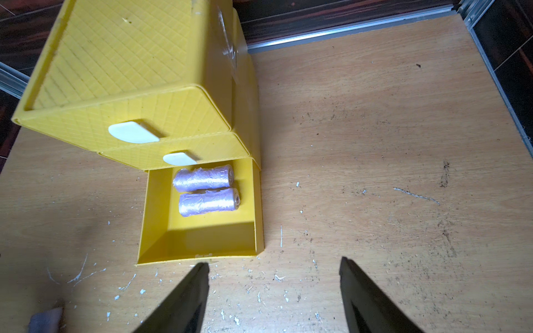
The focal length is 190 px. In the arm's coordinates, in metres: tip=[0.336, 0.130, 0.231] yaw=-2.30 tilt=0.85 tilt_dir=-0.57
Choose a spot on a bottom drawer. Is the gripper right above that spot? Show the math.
Bottom drawer: pixel (221, 234)
Spot straight below the gripper: (295, 251)
Offset right in the picture ≈ -0.130 m
Offset up in the picture ≈ 0.025 m
Picture right, in the arm's axes = (cos(yaw), sin(yaw)) = (cos(-2.30), sin(-2.30)) = (-0.666, -0.746)
Picture up, in the arm's axes = (-sin(yaw), cos(yaw)) = (0.746, -0.666)
Move = offset right × picture right + offset up × picture up = -0.130 × (-0.666, -0.746) + 0.025 × (0.746, -0.666) = (0.105, 0.080) m
Goal = tip + move = (0.336, 0.130) + (0.105, 0.080) = (0.441, 0.210) m
Length of the move = √(0.105² + 0.080²) = 0.132 m
Lined up (within 0.02 m)? 0.132 ≥ 0.02, so no
